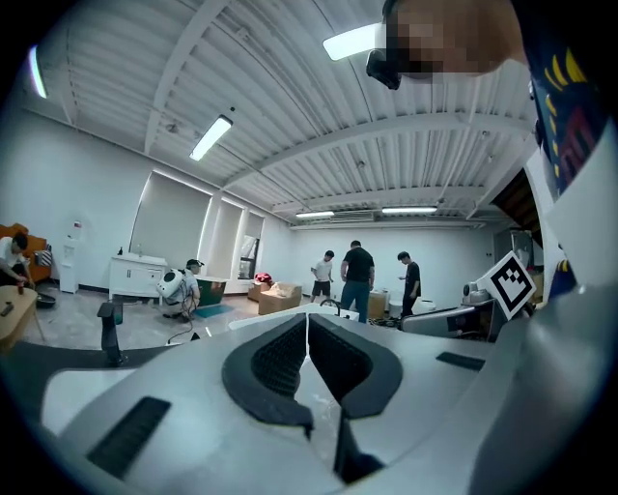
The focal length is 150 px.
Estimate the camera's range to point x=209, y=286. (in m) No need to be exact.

About 2.68m

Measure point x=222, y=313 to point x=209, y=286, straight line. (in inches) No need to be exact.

About 26in

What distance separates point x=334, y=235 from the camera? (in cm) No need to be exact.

About 493cm

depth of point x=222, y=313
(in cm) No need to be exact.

About 245cm

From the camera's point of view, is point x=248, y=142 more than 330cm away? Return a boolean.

False

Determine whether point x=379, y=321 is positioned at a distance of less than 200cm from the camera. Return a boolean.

False

